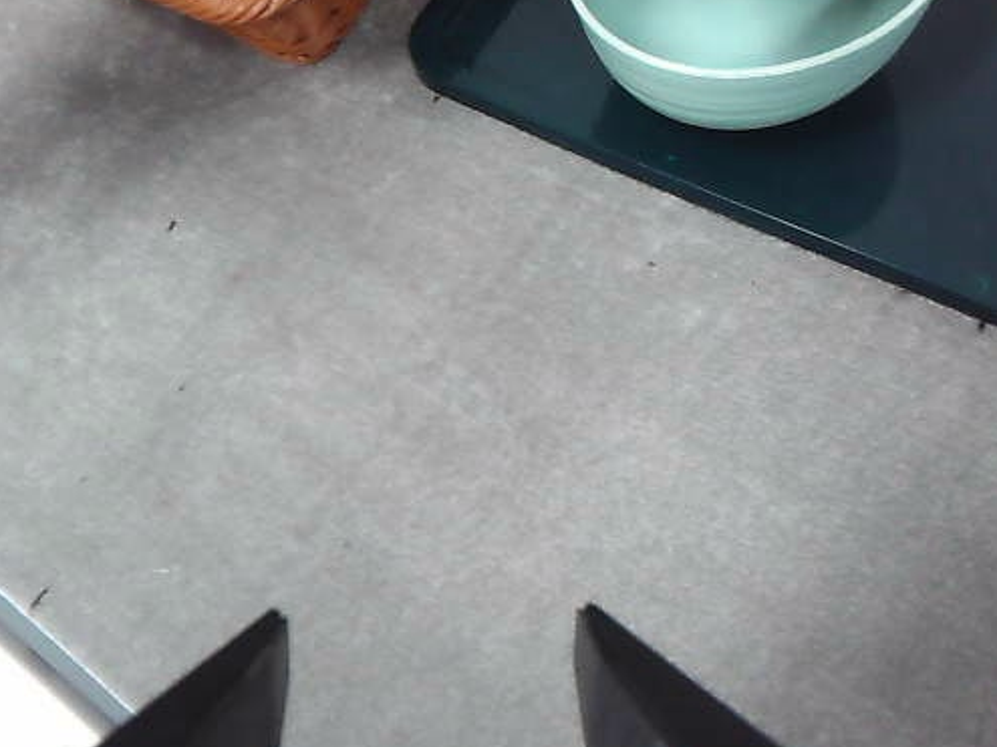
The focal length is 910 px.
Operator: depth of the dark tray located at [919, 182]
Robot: The camera is 30 centimetres from the dark tray.
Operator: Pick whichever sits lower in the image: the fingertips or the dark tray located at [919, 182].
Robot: The fingertips are lower in the image.
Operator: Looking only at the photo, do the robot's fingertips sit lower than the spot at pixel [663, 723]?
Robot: No.
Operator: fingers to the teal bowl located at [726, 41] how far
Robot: That's about 30 centimetres.
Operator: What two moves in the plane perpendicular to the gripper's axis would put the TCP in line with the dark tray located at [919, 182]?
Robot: You'd move 16 centimetres to the right and 4 centimetres up.
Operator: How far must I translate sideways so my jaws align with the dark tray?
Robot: Best guess: 16 centimetres to the right.
